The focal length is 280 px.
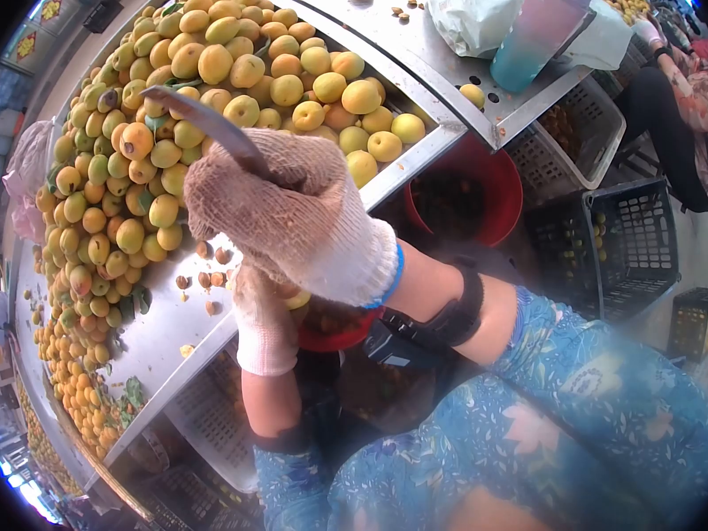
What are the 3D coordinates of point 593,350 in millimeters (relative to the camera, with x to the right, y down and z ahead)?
(187, 68, 146)

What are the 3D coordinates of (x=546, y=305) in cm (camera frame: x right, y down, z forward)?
(16.9, 3.6, 19.7)

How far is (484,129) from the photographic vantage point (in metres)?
0.272

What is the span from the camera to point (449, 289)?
176 millimetres

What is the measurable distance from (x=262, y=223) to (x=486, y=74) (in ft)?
1.427

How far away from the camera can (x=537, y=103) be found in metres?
0.264

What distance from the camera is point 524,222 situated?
71.7cm

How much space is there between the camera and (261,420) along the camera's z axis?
222 millimetres

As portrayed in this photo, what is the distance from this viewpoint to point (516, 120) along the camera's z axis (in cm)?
27.0

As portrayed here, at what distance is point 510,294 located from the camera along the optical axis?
196 millimetres

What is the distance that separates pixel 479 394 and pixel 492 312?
9.5cm

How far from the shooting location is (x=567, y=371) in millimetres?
154

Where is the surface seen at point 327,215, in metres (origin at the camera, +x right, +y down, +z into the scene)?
(-0.011, -0.021, 0.112)

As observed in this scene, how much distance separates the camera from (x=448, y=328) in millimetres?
183
